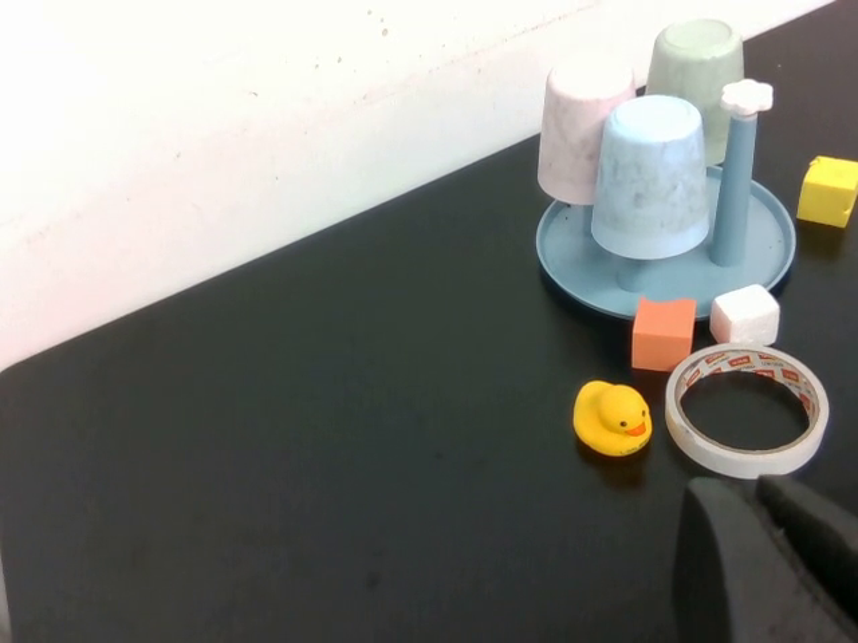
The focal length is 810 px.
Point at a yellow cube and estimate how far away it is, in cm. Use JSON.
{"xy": [829, 188], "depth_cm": 61.9}
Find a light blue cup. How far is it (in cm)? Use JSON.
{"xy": [650, 210], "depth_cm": 52.2}
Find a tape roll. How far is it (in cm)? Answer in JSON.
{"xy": [738, 462], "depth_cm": 47.9}
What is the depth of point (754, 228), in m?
0.634
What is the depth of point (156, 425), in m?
0.563
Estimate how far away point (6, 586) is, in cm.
48.6
